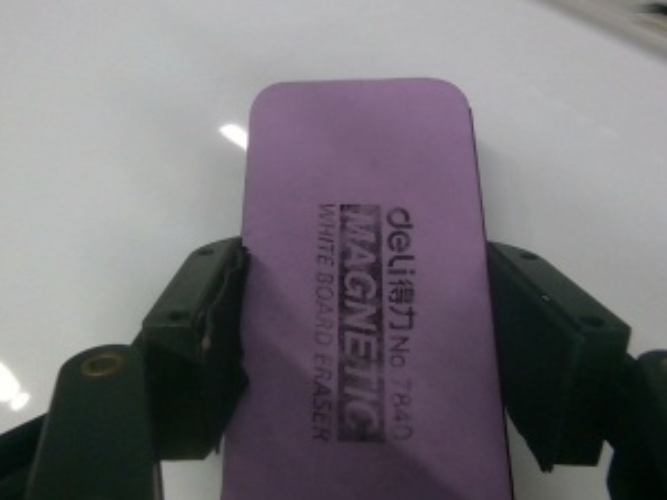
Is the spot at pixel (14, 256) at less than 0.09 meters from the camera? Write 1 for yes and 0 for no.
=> 0
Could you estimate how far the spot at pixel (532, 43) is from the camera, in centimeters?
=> 15.1
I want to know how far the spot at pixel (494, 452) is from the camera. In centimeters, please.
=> 8.0
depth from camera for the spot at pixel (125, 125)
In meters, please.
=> 0.144
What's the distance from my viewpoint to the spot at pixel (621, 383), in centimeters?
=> 6.8
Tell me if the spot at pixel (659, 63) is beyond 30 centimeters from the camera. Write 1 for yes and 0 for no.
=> 0
